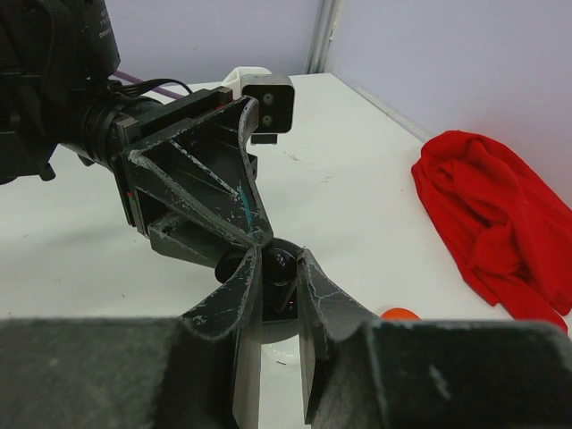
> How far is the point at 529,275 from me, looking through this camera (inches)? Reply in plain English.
The point at 529,275 has a depth from the camera of 15.8 in.
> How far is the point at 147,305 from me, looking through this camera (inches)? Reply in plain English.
The point at 147,305 has a depth from the camera of 12.8 in.
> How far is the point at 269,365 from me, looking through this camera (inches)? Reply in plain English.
The point at 269,365 has a depth from the camera of 12.0 in.
